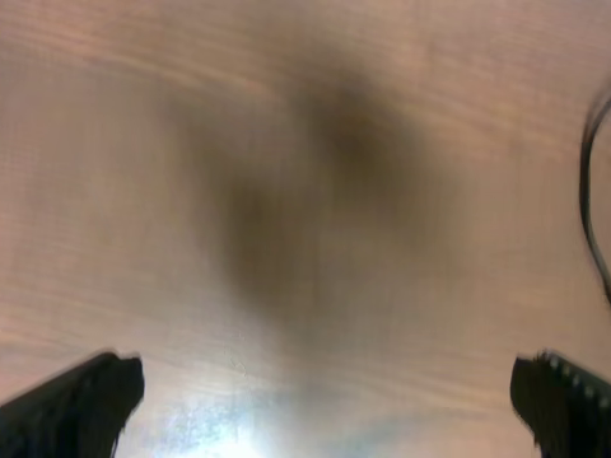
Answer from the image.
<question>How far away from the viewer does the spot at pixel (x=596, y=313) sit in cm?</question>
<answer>The spot at pixel (x=596, y=313) sits about 27.3 cm away.</answer>
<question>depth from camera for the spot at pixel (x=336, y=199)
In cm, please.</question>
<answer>Its depth is about 27.7 cm.</answer>
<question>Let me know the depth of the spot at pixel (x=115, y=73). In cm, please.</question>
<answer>Approximately 28.4 cm.</answer>
